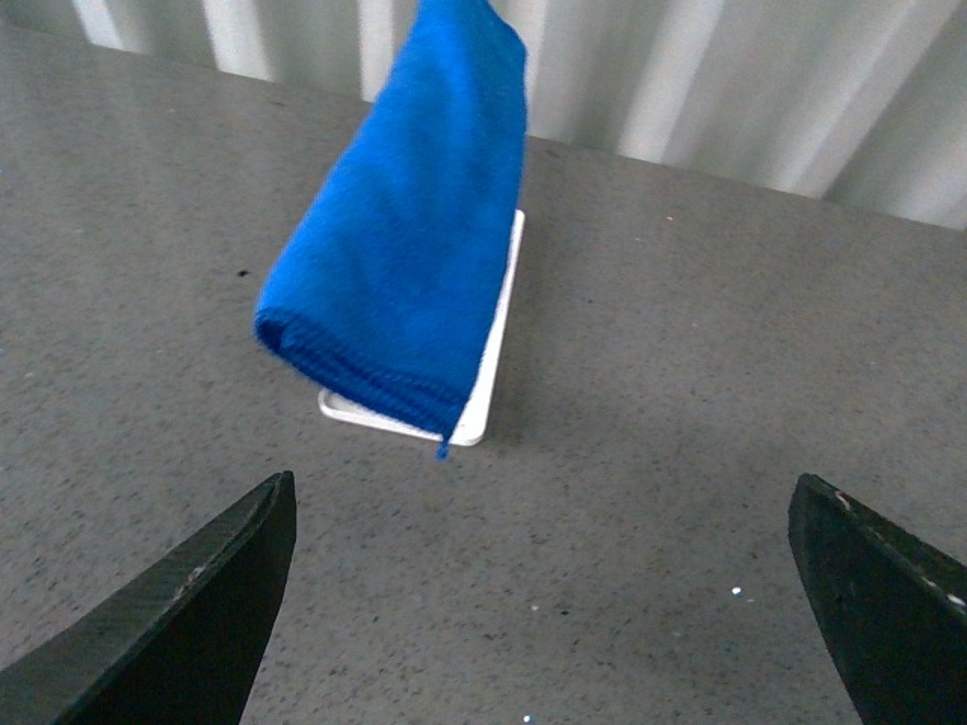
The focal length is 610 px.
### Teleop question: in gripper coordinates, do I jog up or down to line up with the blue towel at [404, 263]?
down

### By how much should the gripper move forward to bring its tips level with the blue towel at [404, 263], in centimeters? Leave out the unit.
18.8

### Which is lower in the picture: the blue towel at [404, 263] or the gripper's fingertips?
the gripper's fingertips

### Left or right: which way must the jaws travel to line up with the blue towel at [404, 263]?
left

